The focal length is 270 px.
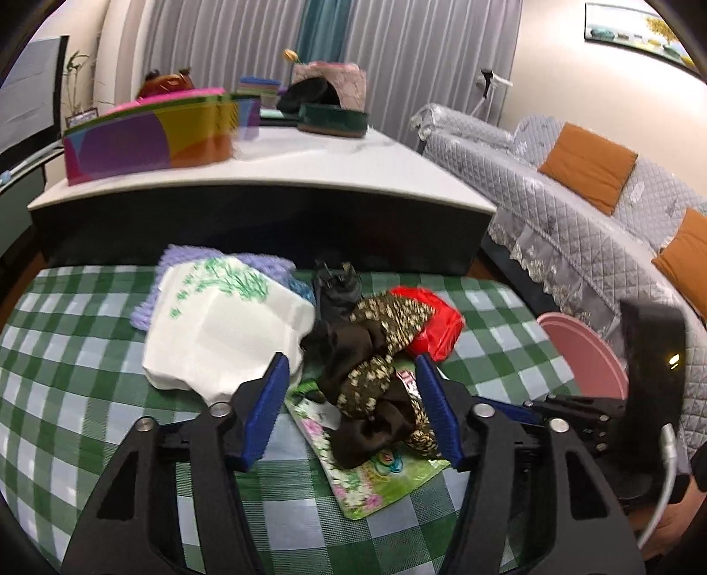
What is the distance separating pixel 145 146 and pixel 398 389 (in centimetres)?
30.6

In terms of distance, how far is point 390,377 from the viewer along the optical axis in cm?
12.8

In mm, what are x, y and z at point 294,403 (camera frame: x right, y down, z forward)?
(-37, 72, 156)

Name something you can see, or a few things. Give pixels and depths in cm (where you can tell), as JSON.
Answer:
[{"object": "purple knitted cloth", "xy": [177, 254], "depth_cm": 21.1}, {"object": "grey quilted sofa", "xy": [575, 199]}, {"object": "colourful box", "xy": [150, 137], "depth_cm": 18.1}, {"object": "brown floral fabric bow", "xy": [376, 389], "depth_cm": 12.1}]

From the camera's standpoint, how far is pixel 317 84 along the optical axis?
0.503 m

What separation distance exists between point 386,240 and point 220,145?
198mm

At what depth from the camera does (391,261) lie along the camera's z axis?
28.8cm

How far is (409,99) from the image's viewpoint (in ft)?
5.555

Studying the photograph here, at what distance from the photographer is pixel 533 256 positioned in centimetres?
73.0

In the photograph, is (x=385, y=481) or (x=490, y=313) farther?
(x=490, y=313)

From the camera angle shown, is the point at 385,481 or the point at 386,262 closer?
the point at 385,481

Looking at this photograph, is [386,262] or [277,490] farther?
[386,262]

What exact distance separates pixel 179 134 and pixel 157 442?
0.261 m

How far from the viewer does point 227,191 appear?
20.7 centimetres

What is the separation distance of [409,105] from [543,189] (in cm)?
152.0

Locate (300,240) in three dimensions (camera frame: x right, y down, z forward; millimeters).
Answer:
(-51, -46, 253)

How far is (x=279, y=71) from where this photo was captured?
1.396 meters

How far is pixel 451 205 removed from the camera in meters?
0.254
